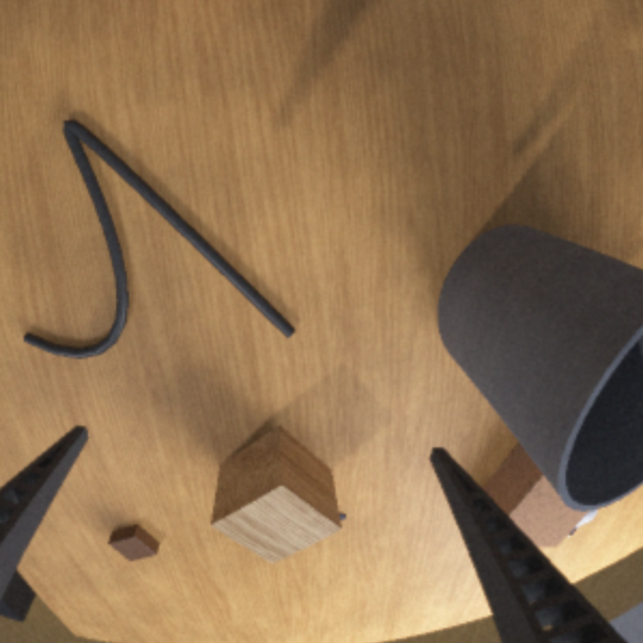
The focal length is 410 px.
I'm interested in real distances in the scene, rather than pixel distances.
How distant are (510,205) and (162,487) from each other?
26.5cm

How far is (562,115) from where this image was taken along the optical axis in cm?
17.9

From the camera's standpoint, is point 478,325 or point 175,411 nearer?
point 478,325

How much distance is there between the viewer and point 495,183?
189 mm

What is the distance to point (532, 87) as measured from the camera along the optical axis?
0.171 metres

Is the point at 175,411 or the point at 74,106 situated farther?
the point at 175,411

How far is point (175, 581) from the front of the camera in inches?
11.28

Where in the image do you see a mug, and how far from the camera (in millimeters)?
(564,349), 116 millimeters

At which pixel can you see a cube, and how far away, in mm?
[276,497], 187 mm

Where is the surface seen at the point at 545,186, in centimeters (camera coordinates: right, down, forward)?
(12.3, -6.9, 19.3)

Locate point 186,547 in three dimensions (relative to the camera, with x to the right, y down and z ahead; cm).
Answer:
(-9.5, 17.3, 26.7)

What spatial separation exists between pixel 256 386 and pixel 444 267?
4.54 inches

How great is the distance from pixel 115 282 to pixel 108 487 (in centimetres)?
14.9

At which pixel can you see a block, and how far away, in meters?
(134, 543), 0.244 meters

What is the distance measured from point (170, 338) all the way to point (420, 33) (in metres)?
0.196

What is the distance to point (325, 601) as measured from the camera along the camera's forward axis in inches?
12.36

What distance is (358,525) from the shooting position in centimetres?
27.2

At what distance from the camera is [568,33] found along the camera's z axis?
6.32 inches

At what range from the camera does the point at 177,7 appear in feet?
0.455
